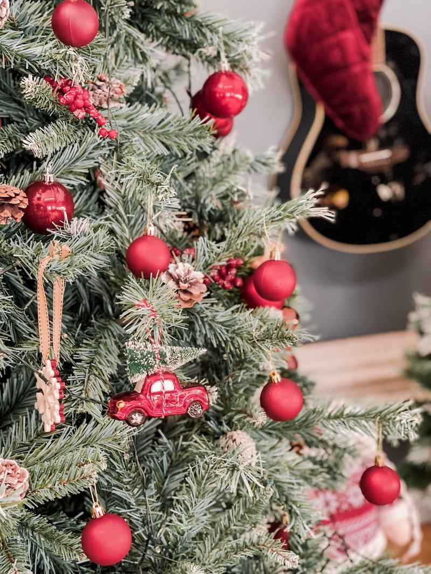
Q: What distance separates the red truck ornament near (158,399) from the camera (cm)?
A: I'd say 82.2 centimeters.
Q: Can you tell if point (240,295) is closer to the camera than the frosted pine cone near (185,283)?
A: No.
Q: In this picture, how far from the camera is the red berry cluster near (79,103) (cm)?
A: The camera is 84.4 centimeters from the red berry cluster near (79,103).
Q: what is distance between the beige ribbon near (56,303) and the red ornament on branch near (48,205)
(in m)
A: Around 0.106 meters.
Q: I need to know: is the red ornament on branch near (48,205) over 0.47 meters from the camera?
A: Yes.
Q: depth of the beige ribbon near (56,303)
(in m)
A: Around 0.825 meters.
